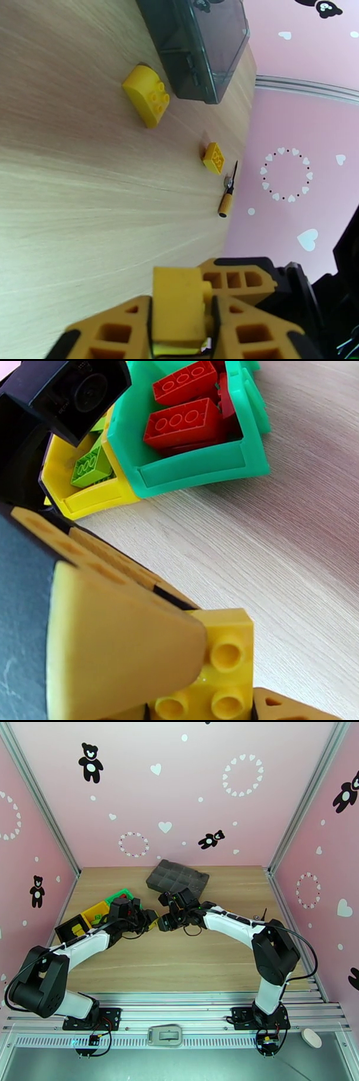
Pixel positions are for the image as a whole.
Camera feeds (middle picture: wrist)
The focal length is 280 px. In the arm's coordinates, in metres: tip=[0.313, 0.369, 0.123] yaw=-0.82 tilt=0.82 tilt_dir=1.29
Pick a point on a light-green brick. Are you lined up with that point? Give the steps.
Light-green brick: at (92, 465)
Spot straight below the gripper: (204, 702)
Error right in the picture ≈ -0.170 m
Error up in the picture ≈ 0.192 m
Picture right, in the arm's axes = (cos(yaw), sin(yaw)) = (cos(-0.82), sin(-0.82)) = (0.682, -0.731)
Picture up, in the arm's axes = (-sin(yaw), cos(yaw)) = (0.731, 0.682)
Move = error right * picture right + error up * picture up = -0.170 * (0.682, -0.731) + 0.192 * (0.731, 0.682) = (0.024, 0.255) m
Target = tip + move = (0.313, 0.369) + (0.024, 0.255) = (0.337, 0.624) m
Distance to move = sqrt(0.024^2 + 0.255^2) = 0.256 m
Lined up (within 0.02 m)? 0.256 >= 0.02, so no
